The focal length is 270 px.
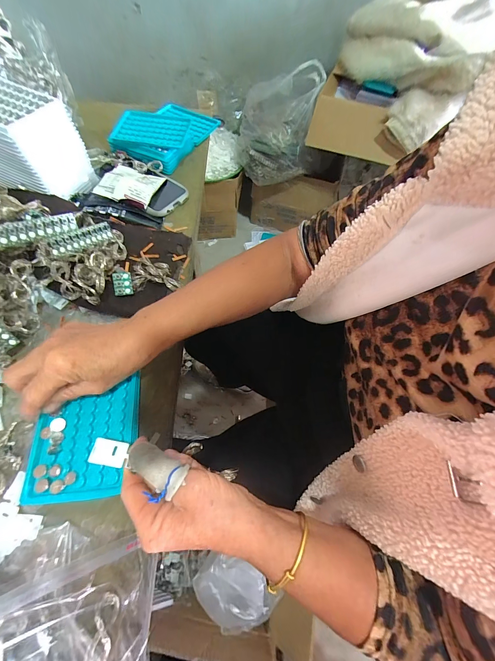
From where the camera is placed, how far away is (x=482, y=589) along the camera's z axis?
0.155 meters

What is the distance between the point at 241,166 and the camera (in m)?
1.173

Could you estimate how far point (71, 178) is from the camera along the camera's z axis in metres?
0.411

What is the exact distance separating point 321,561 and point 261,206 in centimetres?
138.7

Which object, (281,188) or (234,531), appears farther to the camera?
(281,188)

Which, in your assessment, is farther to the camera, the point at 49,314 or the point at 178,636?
the point at 178,636

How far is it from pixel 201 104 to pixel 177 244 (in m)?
1.289

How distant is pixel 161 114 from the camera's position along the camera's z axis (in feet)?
1.758

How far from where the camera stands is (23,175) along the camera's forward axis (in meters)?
0.388

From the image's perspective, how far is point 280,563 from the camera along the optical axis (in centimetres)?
21.5

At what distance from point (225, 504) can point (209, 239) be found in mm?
1327

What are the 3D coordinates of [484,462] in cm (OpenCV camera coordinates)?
(12.3, 6.8, 13.9)

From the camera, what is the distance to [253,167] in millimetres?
1125

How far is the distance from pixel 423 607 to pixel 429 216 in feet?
1.014

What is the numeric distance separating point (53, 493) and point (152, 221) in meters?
0.381

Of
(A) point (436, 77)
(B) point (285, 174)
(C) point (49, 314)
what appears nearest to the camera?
(C) point (49, 314)

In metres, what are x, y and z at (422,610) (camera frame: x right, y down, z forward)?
(0.142, 0.227, 0.218)

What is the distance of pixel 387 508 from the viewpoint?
0.239 metres

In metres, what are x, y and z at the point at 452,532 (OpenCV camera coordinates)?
(0.136, 0.134, 0.178)

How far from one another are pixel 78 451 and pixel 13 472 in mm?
79

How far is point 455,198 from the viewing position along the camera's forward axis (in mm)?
175

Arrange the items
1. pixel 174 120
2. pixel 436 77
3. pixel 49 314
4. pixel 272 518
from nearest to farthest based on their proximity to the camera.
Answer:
pixel 272 518, pixel 49 314, pixel 174 120, pixel 436 77

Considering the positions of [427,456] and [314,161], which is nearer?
[427,456]
